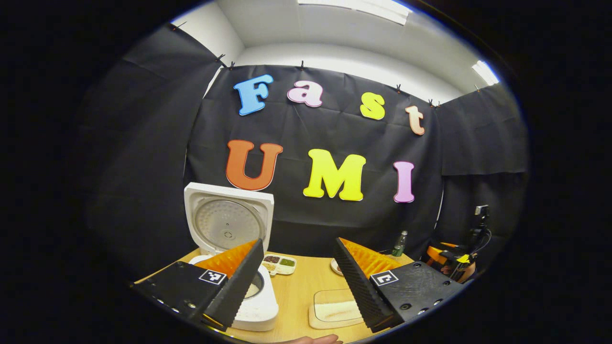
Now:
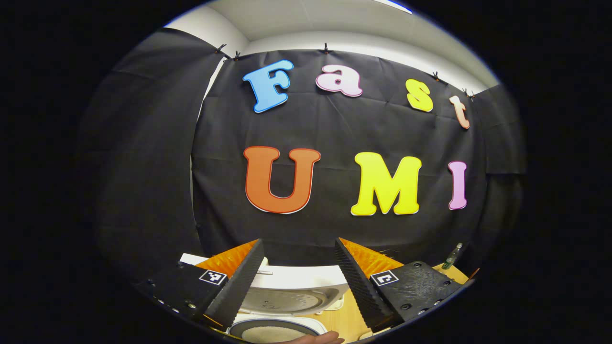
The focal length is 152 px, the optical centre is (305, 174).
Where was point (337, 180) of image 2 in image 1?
[293, 168]
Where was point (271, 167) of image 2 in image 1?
[247, 155]
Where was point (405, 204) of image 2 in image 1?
[349, 192]
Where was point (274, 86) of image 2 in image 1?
[256, 95]
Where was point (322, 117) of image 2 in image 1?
[287, 121]
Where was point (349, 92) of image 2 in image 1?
[311, 103]
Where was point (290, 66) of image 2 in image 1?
[271, 80]
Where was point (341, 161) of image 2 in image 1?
[298, 154]
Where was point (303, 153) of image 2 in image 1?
[270, 146]
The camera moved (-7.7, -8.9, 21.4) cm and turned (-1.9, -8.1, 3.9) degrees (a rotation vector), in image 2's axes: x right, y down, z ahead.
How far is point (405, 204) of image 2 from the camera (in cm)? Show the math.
In image 1: (349, 192)
Lens distortion: too large to triangulate
Depth by eye ≈ 54.7 cm
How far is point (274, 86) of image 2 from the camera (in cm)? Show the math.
In image 1: (256, 95)
Lens distortion: too large to triangulate
Depth by eye ≈ 60.8 cm
